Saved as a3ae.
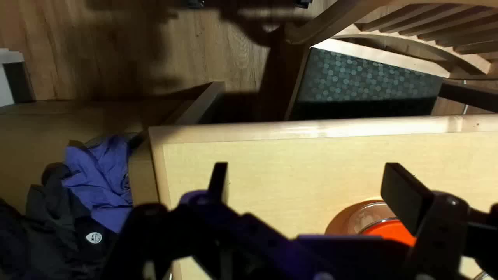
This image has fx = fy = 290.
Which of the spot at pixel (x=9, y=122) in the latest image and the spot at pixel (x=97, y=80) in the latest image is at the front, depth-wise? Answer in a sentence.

The spot at pixel (x=9, y=122) in the latest image is nearer.

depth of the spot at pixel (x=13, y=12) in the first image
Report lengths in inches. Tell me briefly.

45.0in or so.

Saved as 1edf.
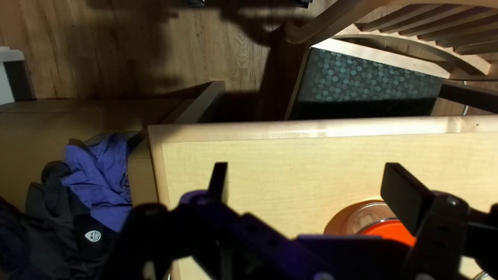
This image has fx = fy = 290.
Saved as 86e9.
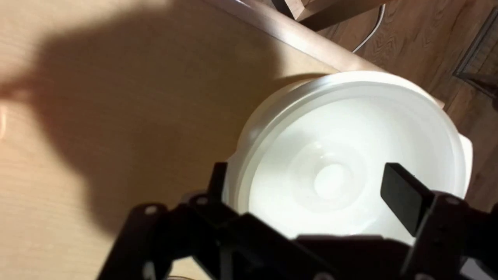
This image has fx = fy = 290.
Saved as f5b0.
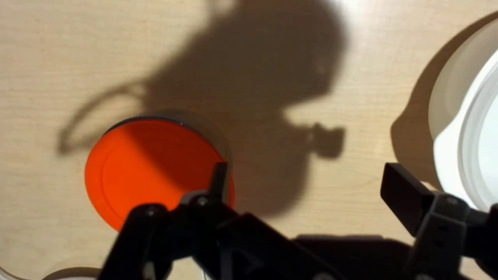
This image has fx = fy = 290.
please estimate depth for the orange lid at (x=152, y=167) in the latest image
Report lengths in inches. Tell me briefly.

Somewhere near 10.8in.

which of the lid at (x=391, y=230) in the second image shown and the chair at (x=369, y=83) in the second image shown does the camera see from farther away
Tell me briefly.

Farther: the chair

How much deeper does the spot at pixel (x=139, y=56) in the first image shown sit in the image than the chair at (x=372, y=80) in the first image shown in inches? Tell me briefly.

Around 16.9in, I think.

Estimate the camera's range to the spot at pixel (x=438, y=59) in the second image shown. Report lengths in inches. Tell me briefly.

Around 31.2in.

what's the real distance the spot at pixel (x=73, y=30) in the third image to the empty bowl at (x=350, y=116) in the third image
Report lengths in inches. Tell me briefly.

They're about 10.3in apart.

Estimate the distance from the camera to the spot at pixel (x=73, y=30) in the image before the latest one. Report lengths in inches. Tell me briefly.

I'd say 9.9in.

